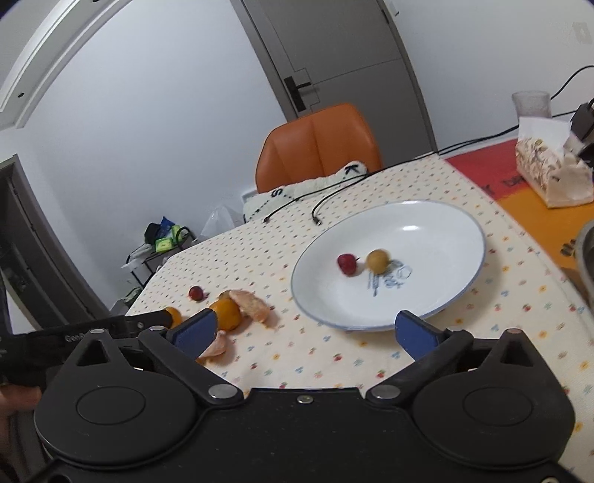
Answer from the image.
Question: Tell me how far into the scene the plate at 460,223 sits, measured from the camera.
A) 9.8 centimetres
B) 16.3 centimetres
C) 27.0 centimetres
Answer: C

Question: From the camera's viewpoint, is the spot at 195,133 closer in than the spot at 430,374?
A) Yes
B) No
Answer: B

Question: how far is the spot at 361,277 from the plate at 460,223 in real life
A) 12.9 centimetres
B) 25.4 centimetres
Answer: A

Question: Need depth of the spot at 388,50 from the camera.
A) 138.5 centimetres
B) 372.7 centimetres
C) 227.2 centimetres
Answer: A

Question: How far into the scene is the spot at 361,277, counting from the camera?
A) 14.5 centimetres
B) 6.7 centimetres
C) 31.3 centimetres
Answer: C

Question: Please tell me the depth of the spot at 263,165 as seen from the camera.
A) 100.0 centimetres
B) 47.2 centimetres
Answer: A

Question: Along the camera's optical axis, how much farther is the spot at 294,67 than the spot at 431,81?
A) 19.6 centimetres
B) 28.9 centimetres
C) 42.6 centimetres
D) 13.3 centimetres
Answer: A

